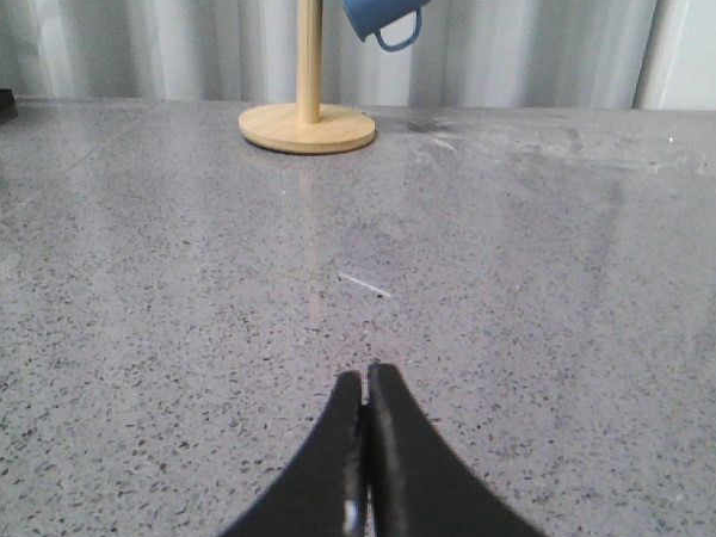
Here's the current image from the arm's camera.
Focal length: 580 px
the spot at (378, 409) z distance from camera: 0.095 m
depth diff the spot at (539, 35) - the spot at (113, 177): 0.201 m
proximity winner the spot at (303, 471) vs the spot at (680, 230): the spot at (303, 471)
the spot at (622, 57)/the spot at (335, 227) closer to camera: the spot at (335, 227)
